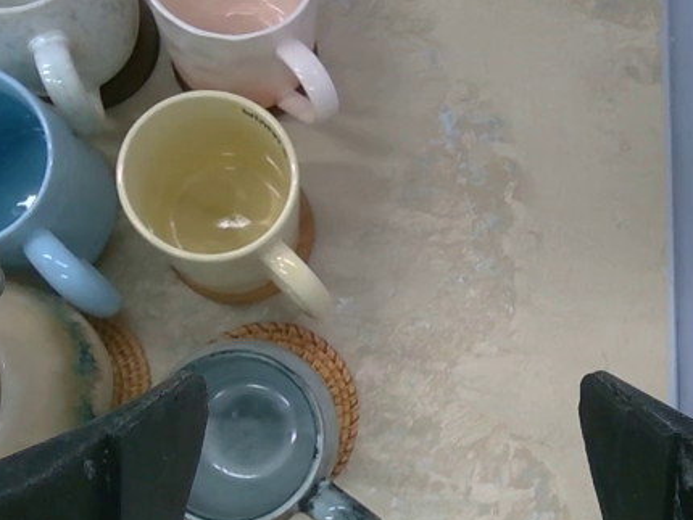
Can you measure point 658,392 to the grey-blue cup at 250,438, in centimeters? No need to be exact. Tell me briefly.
Around 26 cm, point to point.
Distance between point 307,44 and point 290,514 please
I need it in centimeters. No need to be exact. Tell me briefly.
Straight line: 24 cm.
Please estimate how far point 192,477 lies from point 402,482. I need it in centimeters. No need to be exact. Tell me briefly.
Straight line: 26 cm.
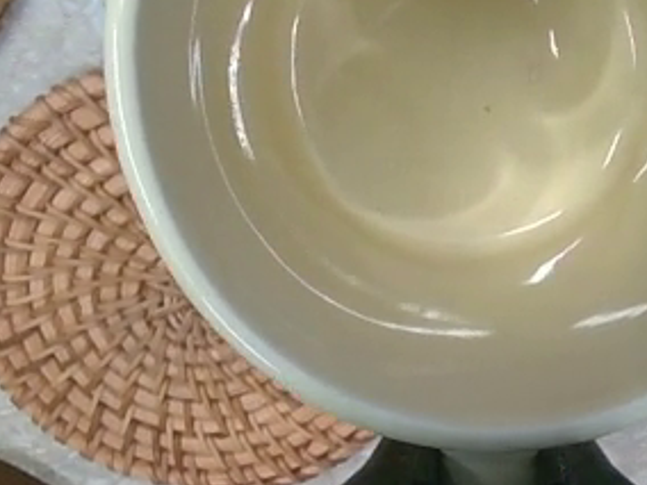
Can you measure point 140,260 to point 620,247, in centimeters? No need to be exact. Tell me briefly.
Around 12 cm, point to point.
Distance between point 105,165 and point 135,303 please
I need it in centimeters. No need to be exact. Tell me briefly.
Straight line: 3 cm.
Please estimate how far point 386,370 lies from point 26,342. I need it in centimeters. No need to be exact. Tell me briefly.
Straight line: 13 cm.
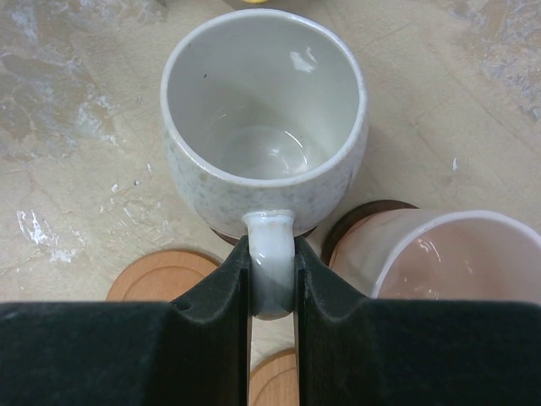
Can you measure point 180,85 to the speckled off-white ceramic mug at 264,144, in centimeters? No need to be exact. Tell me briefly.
Around 6 cm, point to point.
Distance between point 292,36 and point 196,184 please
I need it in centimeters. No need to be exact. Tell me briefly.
Straight line: 7 cm.
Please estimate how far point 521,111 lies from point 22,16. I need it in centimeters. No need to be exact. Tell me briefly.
Straight line: 34 cm.
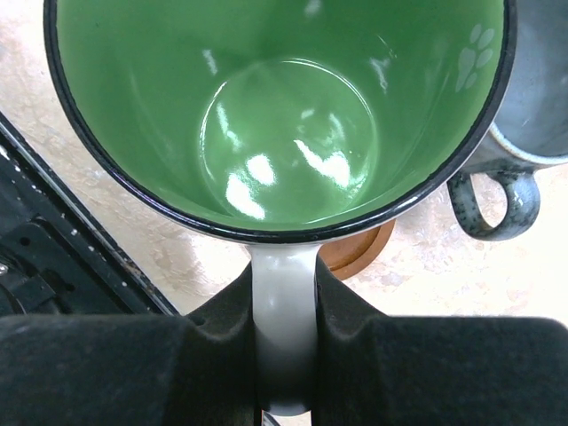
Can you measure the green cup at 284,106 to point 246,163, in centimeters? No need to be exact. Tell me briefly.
Around 3 cm, point to point.
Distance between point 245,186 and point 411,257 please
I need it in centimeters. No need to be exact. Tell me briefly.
Straight line: 15 cm.
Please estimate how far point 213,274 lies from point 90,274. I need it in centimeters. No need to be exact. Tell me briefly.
Straight line: 8 cm.
